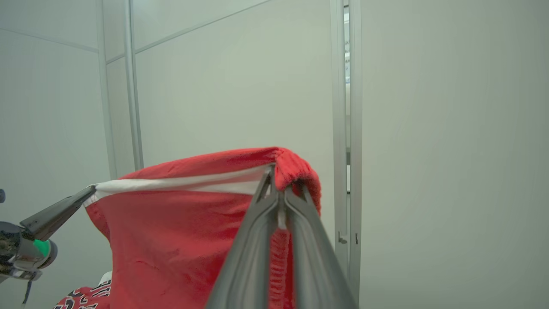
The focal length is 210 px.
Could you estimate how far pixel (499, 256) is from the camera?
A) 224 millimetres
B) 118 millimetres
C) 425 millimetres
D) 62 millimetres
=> C) 425 millimetres
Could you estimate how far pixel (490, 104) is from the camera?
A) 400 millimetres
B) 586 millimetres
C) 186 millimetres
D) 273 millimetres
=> A) 400 millimetres
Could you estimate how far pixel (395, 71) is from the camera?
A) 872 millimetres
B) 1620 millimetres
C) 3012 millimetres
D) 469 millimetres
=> D) 469 millimetres
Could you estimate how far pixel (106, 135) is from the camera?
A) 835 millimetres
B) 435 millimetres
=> A) 835 millimetres
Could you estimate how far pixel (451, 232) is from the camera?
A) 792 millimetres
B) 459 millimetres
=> B) 459 millimetres
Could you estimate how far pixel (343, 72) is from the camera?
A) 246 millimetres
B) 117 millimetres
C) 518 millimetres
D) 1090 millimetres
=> C) 518 millimetres
